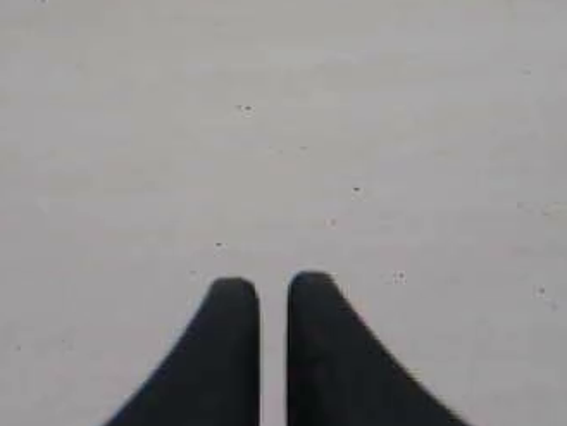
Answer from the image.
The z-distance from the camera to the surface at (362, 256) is 378 mm.
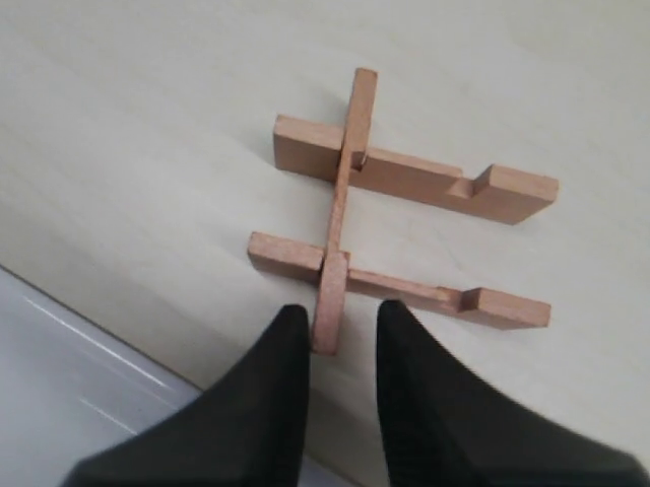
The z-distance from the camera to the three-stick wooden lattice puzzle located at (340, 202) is 126 mm.
